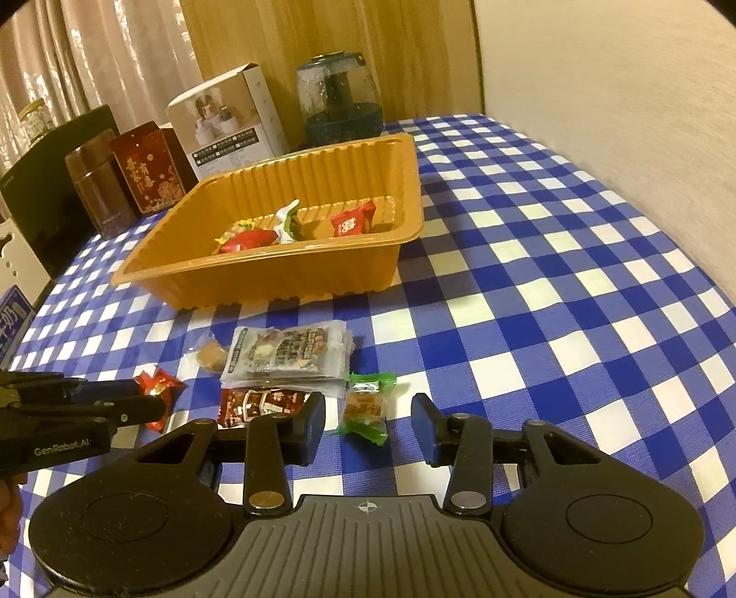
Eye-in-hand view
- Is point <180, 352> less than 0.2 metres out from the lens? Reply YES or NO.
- NO
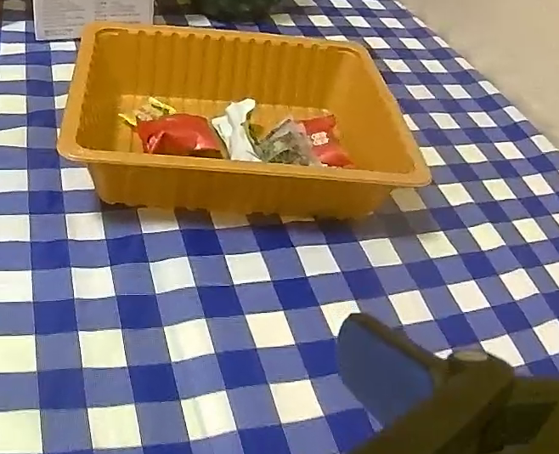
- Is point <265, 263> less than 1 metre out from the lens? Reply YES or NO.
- YES
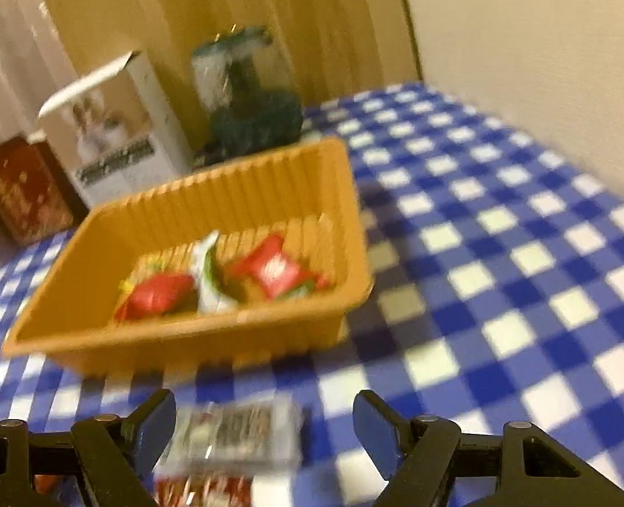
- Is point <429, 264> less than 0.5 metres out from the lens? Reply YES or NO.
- YES
